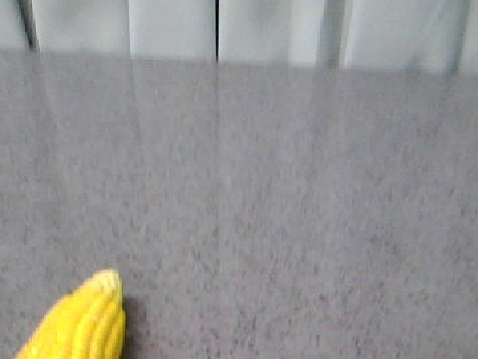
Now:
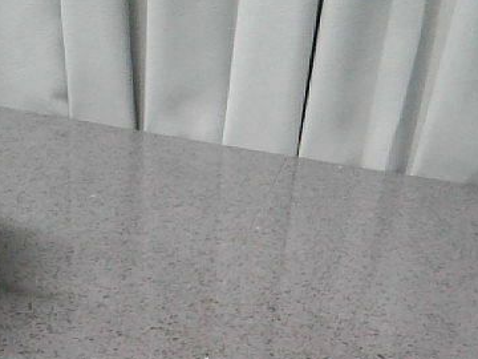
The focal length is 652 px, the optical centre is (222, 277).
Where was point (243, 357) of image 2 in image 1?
[168, 323]
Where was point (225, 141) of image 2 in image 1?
[133, 51]
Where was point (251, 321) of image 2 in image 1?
[175, 275]
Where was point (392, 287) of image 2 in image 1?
[330, 210]
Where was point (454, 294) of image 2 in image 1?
[399, 209]
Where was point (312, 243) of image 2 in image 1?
[239, 168]
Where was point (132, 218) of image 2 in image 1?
[31, 163]
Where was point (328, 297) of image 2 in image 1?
[260, 232]
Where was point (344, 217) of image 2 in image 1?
[273, 129]
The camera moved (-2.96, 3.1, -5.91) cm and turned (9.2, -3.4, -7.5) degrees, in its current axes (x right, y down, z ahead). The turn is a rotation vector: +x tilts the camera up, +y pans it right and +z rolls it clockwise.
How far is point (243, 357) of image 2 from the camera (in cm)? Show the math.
In image 1: (168, 323)
Lens distortion: small
With the camera's turn undone = (168, 323) rotated by (-9.2, 3.4, 7.5) degrees = (193, 425)
Shift in y = 425 - 357 = 68 px
Pixels from centre = 425 - 277 = 148 px
Depth = (focal length * move down - pixels from centre * move ahead) / shift = (652 * 3.1 - 148 * (-5.91)) / 68 = (2021.2 - (-874.68)) / 68 = 2895.88 / 68 = 42.6 cm
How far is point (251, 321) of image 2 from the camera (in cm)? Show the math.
In image 1: (175, 275)
Lens distortion: small
With the camera's turn undone = (175, 275) rotated by (-9.2, 3.4, 7.5) degrees = (207, 376)
Shift in y = 376 - 321 = 55 px
Pixels from centre = 376 - 277 = 99 px
Depth = (focal length * move down - pixels from centre * move ahead) / shift = (652 * 3.1 - 99 * (-5.91)) / 55 = (2021.2 - (-585.09)) / 55 = 2606.29 / 55 = 47.4 cm
